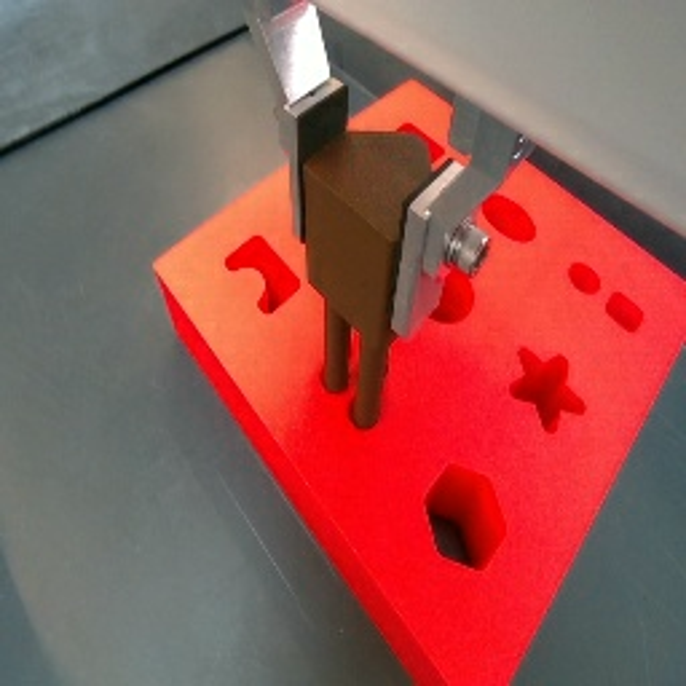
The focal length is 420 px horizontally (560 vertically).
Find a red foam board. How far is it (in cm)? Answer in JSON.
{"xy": [510, 419], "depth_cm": 20.3}
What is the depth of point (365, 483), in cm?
18.7
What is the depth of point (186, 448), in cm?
24.1
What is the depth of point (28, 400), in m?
0.25
